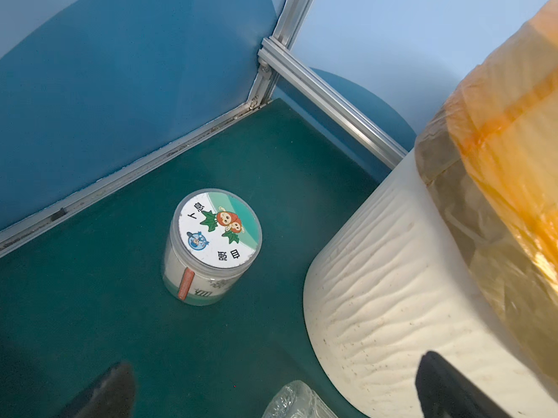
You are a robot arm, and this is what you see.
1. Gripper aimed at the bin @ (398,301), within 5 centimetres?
no
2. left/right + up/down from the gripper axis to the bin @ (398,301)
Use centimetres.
right 9.4 centimetres; down 6.8 centimetres
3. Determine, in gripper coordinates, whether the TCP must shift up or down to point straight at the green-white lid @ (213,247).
down
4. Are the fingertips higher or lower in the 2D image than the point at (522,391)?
higher
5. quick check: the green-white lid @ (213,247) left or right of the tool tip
left
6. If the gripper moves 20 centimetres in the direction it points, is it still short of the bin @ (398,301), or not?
no
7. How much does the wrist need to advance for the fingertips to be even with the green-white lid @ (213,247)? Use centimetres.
13.4 centimetres
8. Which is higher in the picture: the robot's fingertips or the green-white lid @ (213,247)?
the green-white lid @ (213,247)
